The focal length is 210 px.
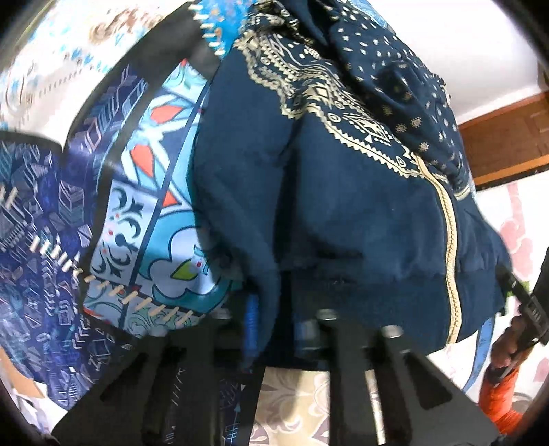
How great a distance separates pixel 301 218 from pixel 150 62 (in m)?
0.128

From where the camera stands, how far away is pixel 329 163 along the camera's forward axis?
0.123 m

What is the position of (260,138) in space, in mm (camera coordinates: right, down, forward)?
(-9, -51, 123)

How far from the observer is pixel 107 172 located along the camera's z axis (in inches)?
2.98

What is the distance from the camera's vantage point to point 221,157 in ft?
0.344

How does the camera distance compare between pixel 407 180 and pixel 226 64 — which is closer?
pixel 226 64

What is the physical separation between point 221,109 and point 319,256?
105mm

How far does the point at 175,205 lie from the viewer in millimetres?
98

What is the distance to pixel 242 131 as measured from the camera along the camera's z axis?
0.382 ft

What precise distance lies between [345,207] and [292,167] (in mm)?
40

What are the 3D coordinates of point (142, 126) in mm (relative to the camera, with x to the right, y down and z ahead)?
(-70, -50, 87)

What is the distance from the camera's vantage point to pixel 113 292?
82 millimetres

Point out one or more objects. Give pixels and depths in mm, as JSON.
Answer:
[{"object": "navy gold-patterned zip hoodie", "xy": [343, 206], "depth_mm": 121}]

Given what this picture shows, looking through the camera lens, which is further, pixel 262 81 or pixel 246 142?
pixel 262 81

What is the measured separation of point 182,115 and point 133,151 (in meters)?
0.035

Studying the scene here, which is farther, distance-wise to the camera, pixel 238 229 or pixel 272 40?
pixel 272 40

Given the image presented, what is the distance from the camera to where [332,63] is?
0.620 feet

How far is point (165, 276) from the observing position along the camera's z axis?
0.096 metres
